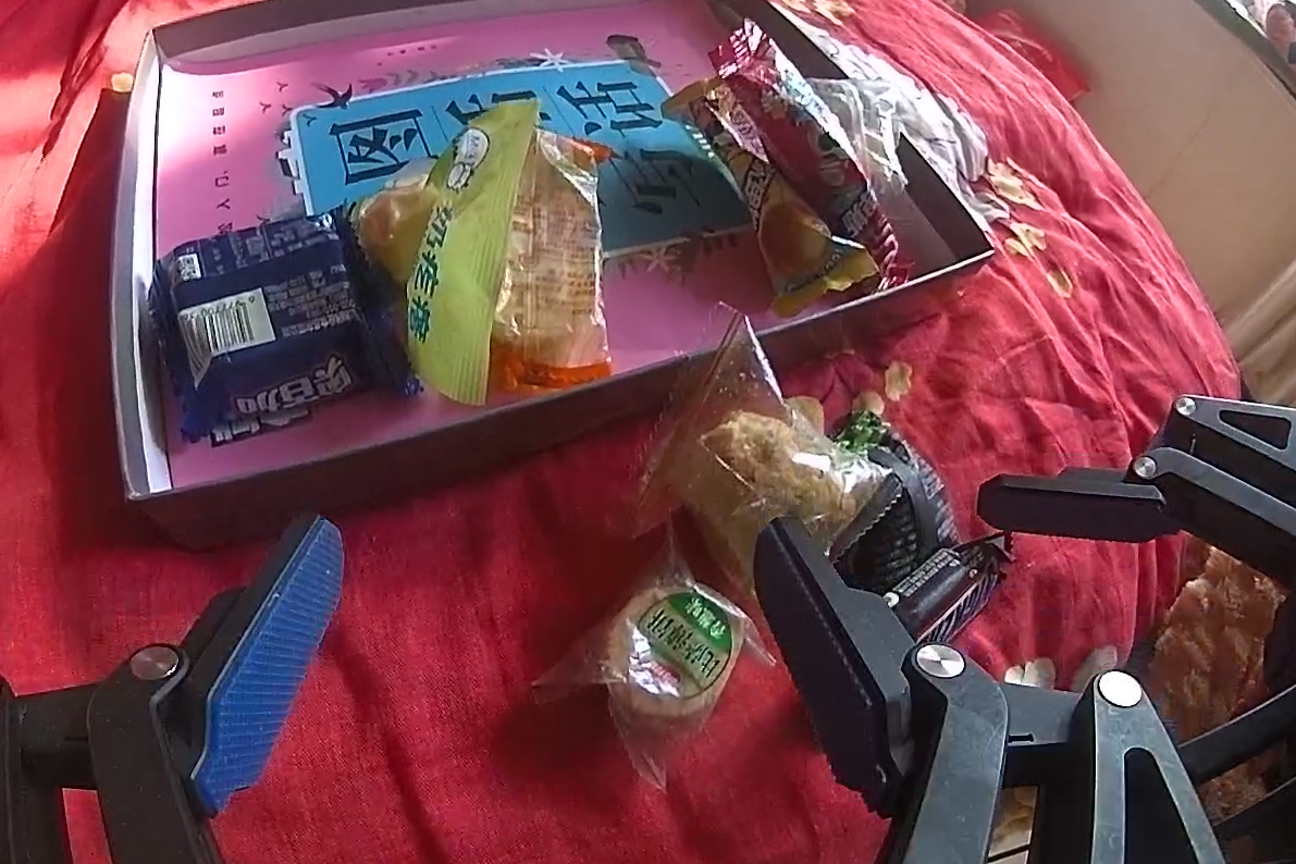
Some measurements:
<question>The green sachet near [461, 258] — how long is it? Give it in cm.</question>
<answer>about 7.7 cm</answer>
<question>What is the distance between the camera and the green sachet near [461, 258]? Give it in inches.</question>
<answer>about 6.7 in</answer>
